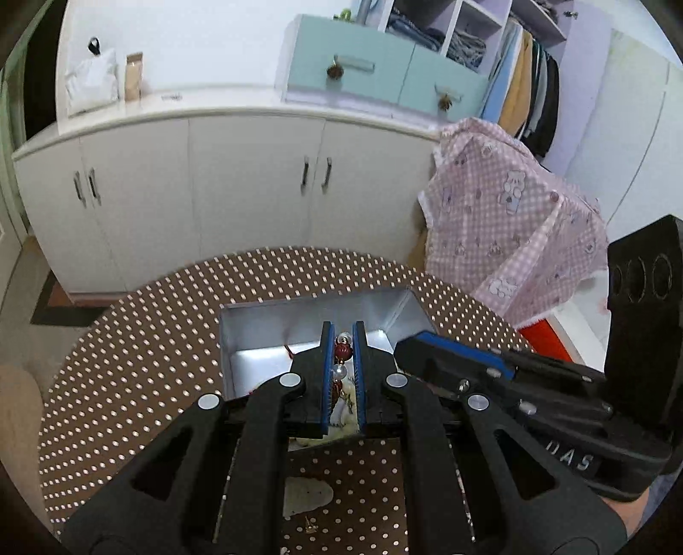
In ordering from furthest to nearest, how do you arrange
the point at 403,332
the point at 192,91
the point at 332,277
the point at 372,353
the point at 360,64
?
1. the point at 192,91
2. the point at 360,64
3. the point at 332,277
4. the point at 403,332
5. the point at 372,353

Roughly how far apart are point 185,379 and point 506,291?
0.70m

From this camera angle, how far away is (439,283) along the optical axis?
31.4 centimetres

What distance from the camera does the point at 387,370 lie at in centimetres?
8.5

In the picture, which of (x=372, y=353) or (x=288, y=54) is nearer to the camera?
(x=372, y=353)

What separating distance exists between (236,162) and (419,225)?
2.393 ft

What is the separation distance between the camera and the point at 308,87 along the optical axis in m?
0.65

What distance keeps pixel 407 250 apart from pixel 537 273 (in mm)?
570

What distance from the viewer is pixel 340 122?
66.5 cm

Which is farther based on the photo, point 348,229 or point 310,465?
point 348,229

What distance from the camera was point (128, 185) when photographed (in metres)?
0.56

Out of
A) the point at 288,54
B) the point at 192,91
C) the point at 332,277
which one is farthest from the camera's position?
the point at 192,91

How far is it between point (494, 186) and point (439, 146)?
0.24 m

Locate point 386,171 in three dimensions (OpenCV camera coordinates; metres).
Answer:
(0.144, -0.302, 0.822)

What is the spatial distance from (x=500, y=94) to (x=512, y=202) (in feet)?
1.62

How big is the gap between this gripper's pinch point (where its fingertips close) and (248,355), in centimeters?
10.5

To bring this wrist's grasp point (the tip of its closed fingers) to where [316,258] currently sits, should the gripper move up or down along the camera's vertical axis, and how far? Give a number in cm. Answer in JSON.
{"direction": "up", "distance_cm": 4.1}

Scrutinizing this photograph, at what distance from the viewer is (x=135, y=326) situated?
0.18 m

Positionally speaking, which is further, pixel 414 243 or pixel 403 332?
pixel 414 243

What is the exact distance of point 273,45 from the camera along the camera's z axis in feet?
2.46

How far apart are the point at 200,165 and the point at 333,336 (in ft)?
2.33

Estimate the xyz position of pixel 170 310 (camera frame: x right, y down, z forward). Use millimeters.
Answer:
(-161, 43, 206)

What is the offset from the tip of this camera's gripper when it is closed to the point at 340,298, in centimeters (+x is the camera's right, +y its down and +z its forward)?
(-0.1, -1.1, 4.9)

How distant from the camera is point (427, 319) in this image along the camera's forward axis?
18.2 centimetres

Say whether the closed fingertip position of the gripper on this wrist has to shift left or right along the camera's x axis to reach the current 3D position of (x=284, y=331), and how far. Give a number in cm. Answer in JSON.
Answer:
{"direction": "left", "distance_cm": 4.3}

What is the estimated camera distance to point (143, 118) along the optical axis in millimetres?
463

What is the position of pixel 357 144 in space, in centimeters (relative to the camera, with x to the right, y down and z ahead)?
(4.3, -35.4, 72.7)
